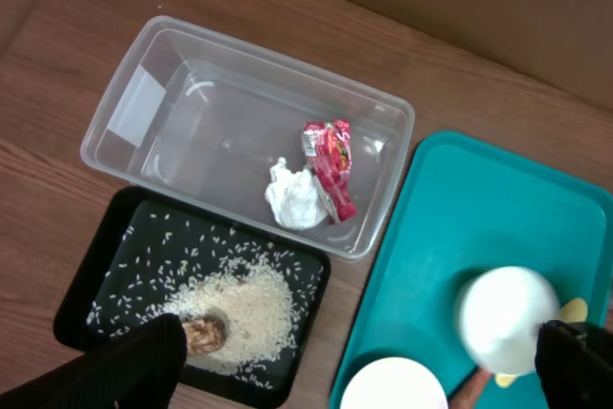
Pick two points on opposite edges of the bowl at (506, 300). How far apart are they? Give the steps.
True span ≈ 12.4 cm
Edges: (482, 365), (525, 268)
Span in pixels = √((525 - 482)² + (365 - 268)²) = 106 px
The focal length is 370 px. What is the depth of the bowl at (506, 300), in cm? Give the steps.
Distance from the camera = focal length × true span / span in pixels = 370 × 12.4 / 106 = 43.3 cm
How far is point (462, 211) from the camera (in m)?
0.50
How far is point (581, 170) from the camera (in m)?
0.53
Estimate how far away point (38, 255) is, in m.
0.45
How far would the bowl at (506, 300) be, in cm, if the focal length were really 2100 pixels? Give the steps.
Distance from the camera = focal length × true span / span in pixels = 2100 × 12.4 / 106 = 245.7 cm
